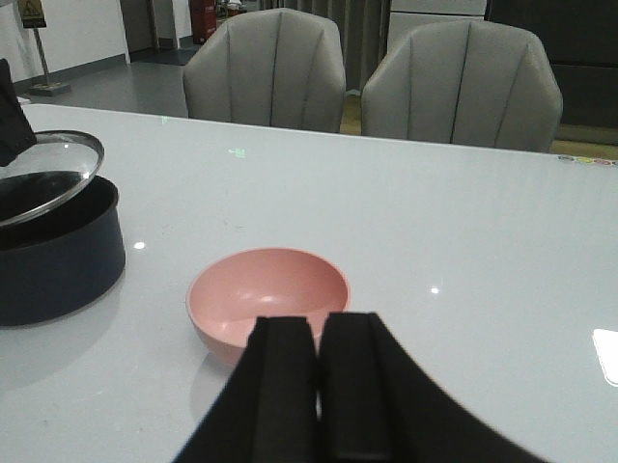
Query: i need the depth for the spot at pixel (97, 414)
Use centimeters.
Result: It's about 35.8 cm away.
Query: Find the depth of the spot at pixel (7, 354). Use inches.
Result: Depth: 16.2 in.
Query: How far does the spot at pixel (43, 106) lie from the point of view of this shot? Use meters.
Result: 1.077 m from the camera.
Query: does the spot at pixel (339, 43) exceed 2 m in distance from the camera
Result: no
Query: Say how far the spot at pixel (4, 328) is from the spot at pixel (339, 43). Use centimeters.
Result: Looks like 106.2 cm.
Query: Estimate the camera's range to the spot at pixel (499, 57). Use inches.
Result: Approximately 45.1 in.
